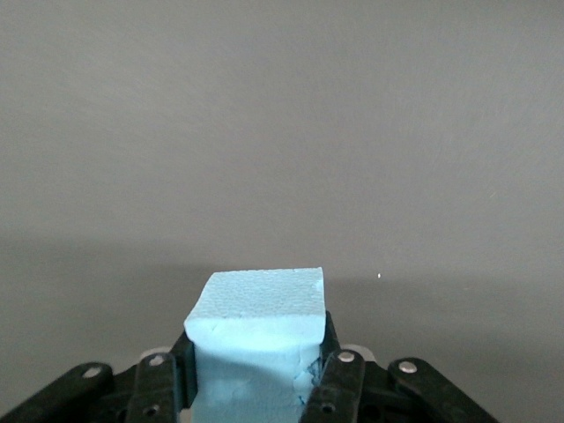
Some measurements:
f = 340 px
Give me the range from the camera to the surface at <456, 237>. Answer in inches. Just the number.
11
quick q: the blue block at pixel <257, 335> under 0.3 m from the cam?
yes
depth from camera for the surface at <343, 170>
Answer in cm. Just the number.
29
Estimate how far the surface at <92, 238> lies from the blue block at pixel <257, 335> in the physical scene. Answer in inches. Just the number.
9
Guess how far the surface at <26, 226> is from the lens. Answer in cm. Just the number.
30
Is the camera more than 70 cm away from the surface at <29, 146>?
no
